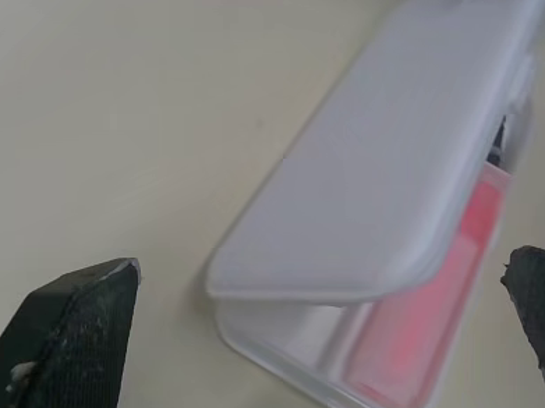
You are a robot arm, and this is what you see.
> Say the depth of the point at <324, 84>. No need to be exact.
267 mm.
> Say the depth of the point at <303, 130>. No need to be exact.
251 mm.
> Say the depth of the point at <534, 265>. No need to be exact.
94 mm.
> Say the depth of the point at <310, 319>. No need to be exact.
207 mm.
